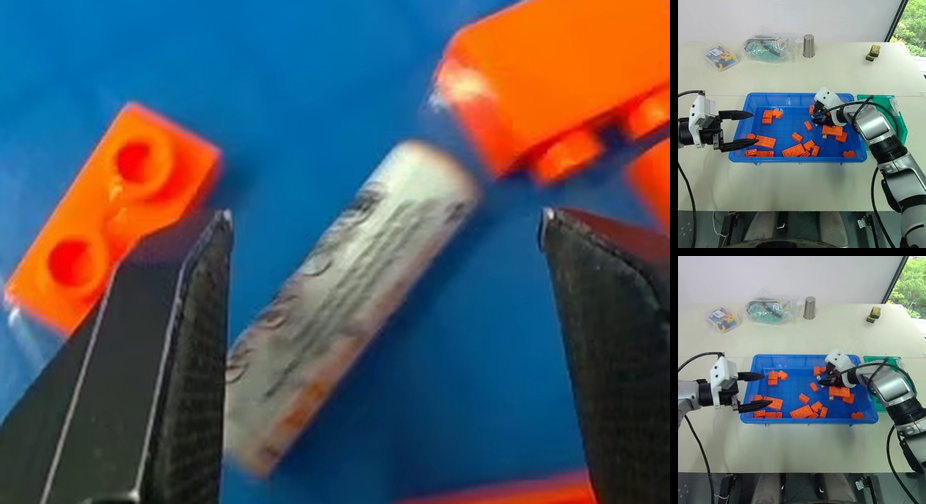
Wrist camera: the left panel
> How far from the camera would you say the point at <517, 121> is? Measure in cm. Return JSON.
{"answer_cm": 12.9}
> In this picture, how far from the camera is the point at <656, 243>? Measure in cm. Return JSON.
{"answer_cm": 8.8}
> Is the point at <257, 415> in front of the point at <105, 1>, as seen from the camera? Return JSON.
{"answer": true}
